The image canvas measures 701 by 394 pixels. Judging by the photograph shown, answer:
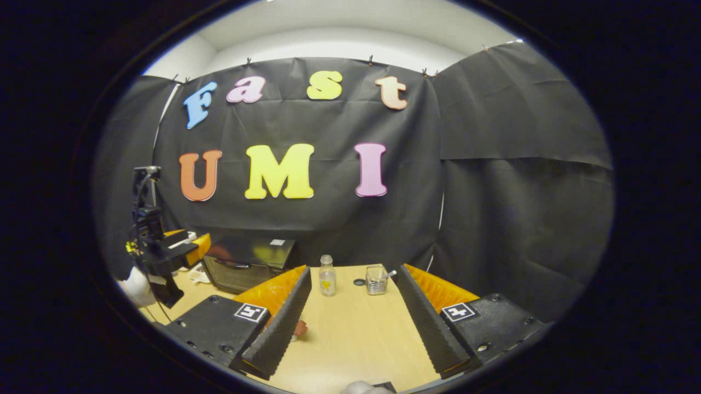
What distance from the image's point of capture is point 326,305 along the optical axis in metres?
0.50

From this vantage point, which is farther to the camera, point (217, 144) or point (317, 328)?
point (217, 144)

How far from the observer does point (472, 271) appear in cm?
64.1

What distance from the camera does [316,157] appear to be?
32.77 inches

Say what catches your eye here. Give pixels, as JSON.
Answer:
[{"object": "bench", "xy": [356, 340]}, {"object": "food", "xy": [299, 328]}]

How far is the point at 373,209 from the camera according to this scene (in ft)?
2.91

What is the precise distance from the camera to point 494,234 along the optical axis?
1.835ft

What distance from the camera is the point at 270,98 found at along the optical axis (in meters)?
0.75

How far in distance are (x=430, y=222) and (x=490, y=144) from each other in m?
0.59

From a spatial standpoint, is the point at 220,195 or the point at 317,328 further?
the point at 220,195

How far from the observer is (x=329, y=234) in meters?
0.86

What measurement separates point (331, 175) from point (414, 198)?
465 mm

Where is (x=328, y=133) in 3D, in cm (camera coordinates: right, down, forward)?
(-11.2, -39.5, 82.9)

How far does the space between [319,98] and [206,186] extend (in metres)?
0.83

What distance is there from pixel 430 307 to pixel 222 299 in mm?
123

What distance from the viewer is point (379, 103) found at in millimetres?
840

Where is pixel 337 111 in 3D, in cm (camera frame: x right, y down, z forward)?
(-7.4, -54.7, 82.4)
